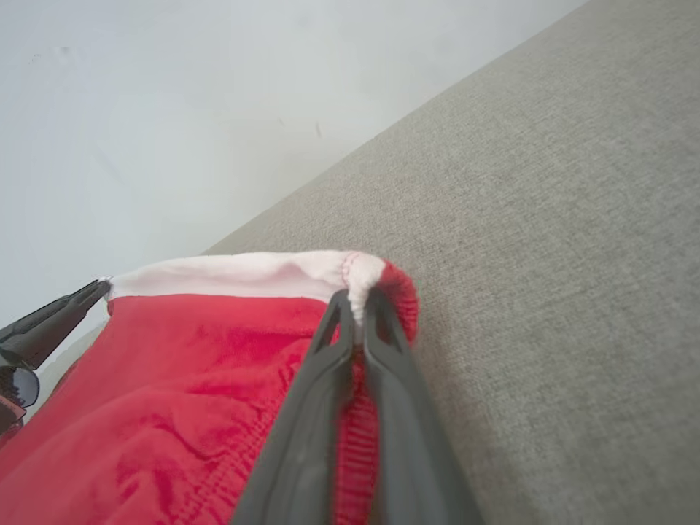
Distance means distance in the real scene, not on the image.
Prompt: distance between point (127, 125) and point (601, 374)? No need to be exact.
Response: 23 inches

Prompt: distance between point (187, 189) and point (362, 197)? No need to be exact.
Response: 16 inches

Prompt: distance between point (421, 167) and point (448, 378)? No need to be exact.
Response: 5 inches

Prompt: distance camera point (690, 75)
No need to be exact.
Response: 5 inches

